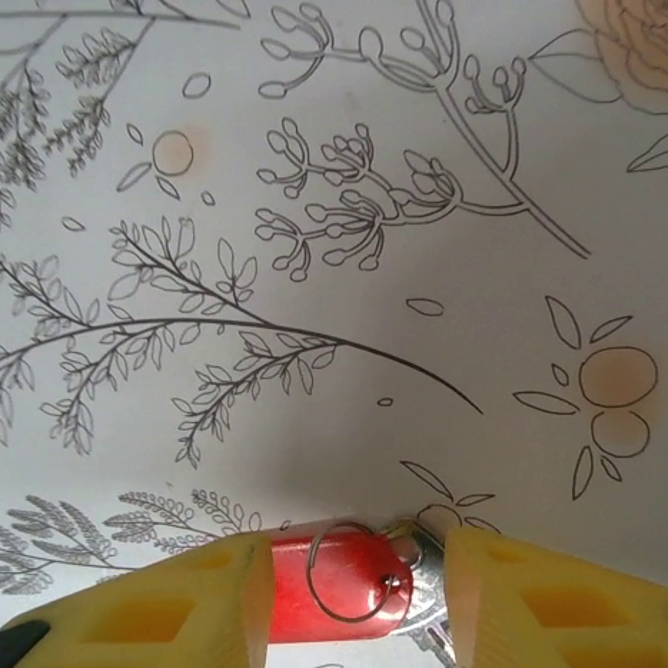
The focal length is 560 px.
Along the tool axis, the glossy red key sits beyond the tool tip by 0.01 m.
